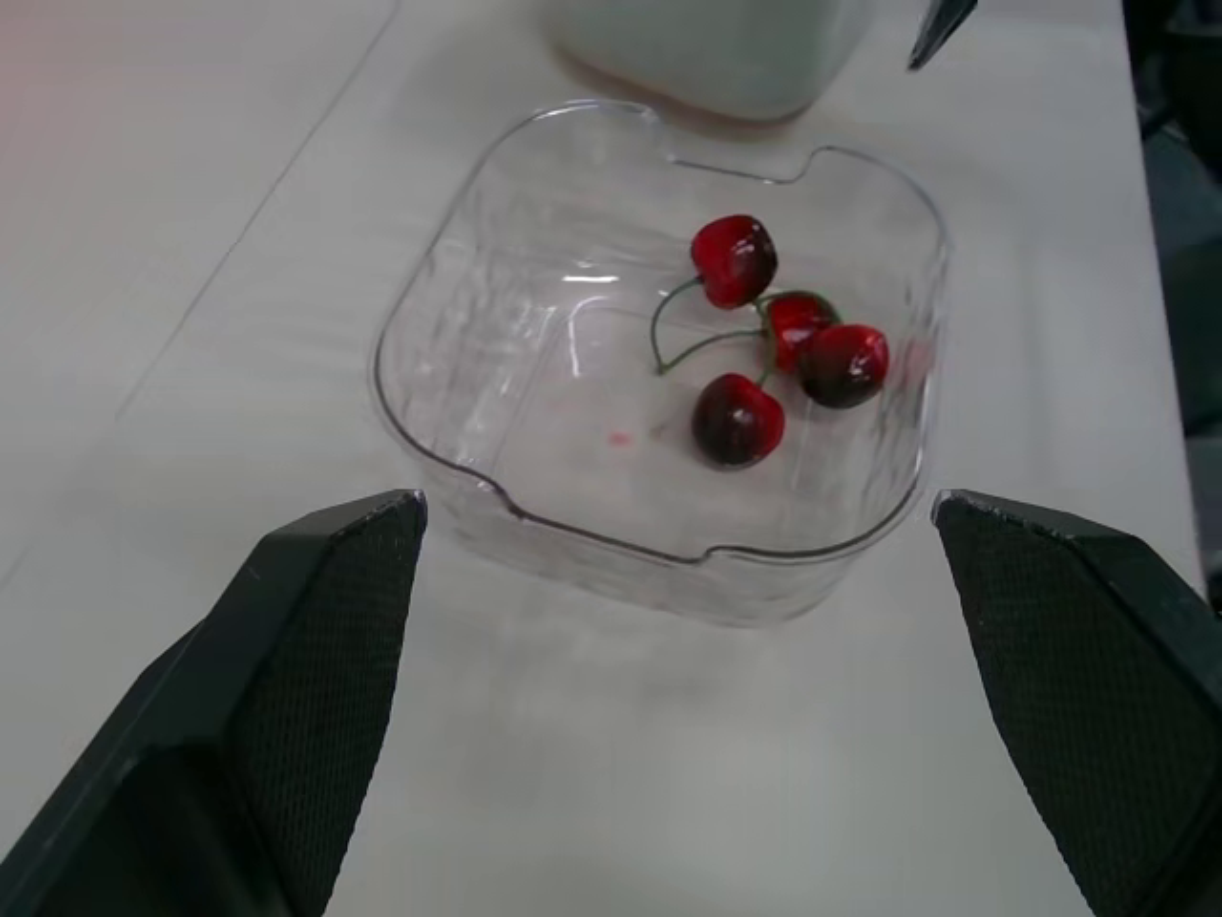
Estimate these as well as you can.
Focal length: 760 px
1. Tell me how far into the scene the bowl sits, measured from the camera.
I'd say 273 millimeters.
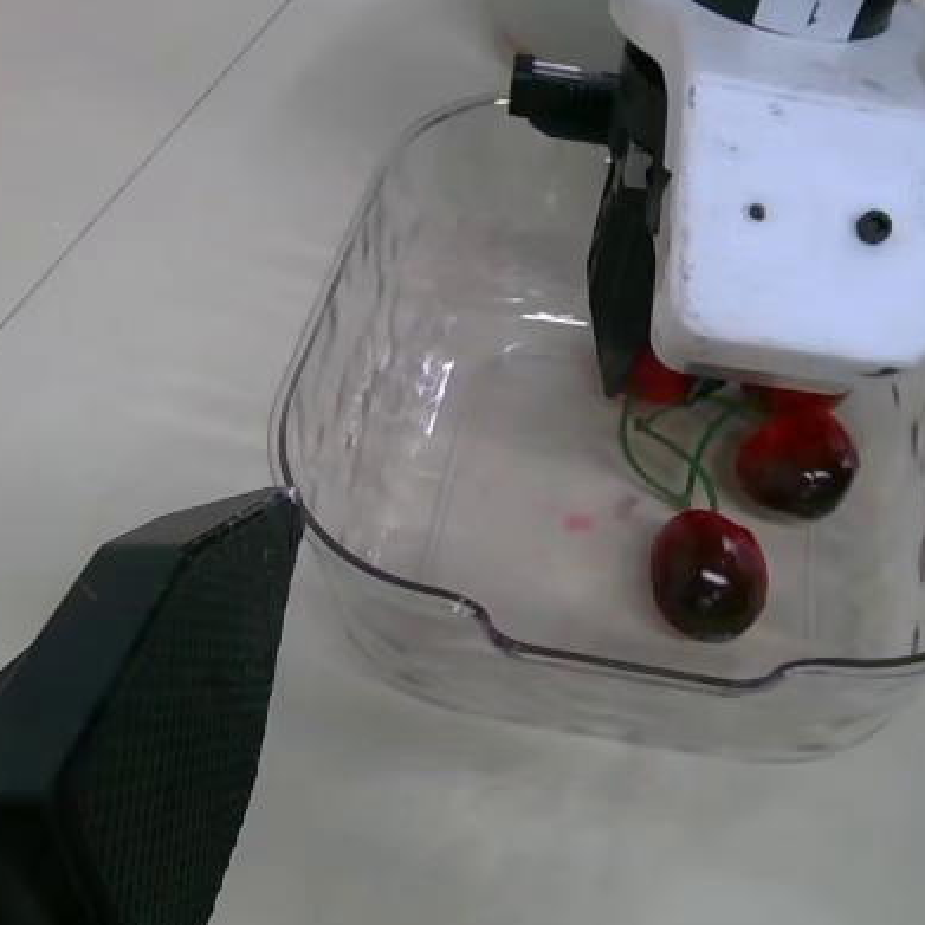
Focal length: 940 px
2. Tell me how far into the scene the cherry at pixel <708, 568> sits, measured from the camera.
I'd say 229 millimeters.
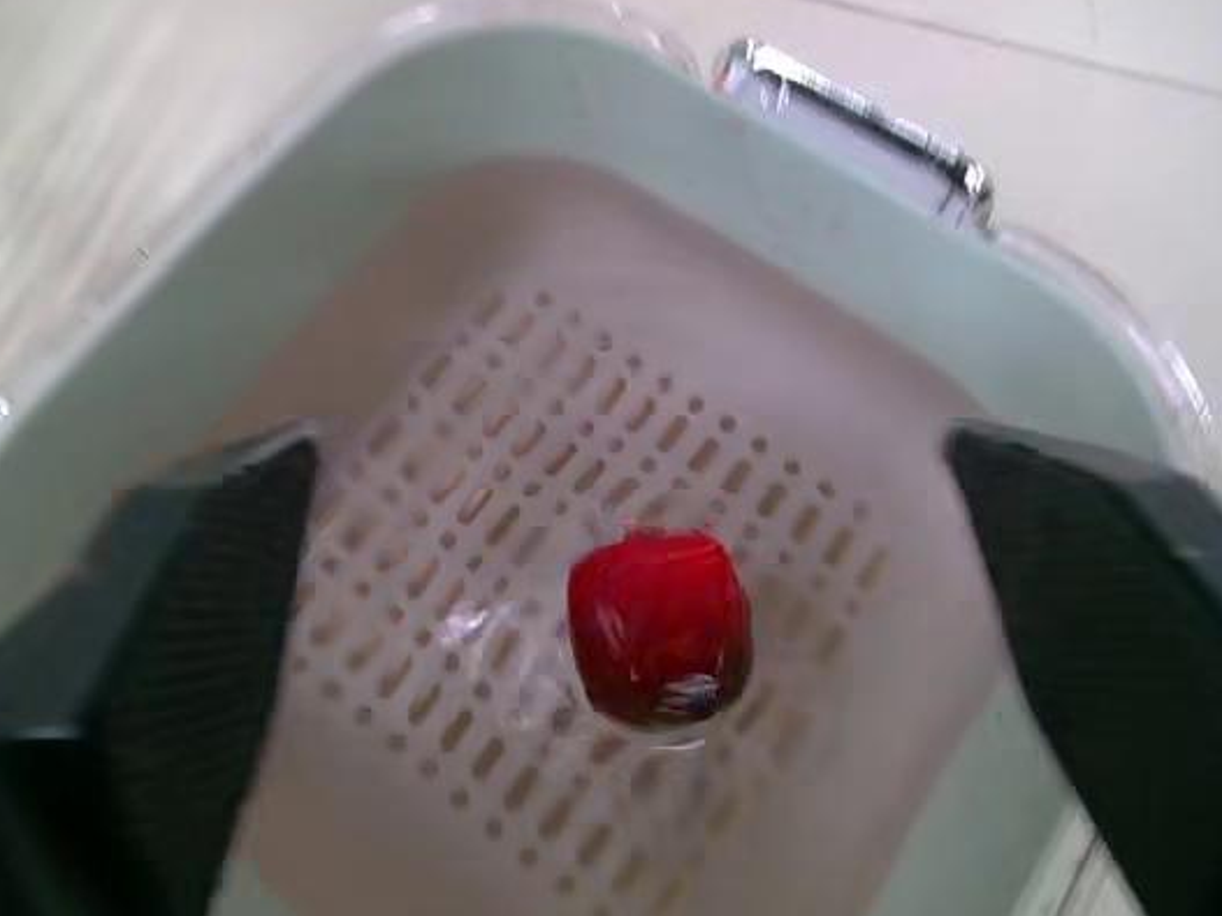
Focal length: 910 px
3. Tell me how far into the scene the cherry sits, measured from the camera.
I'd say 144 millimeters.
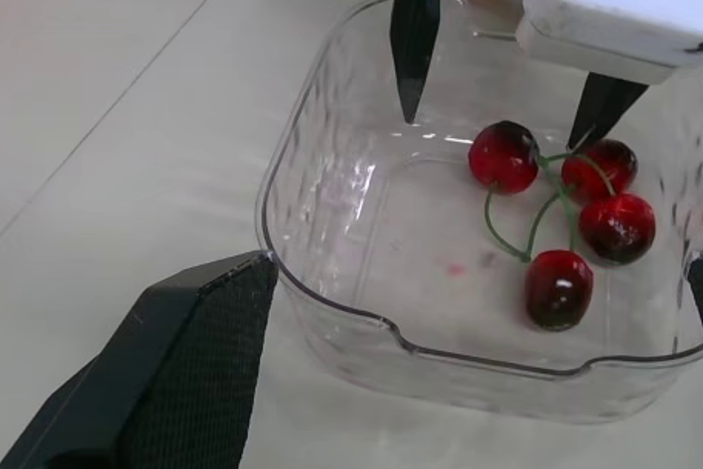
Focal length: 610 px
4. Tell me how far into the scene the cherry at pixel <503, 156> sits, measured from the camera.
I'd say 268 millimeters.
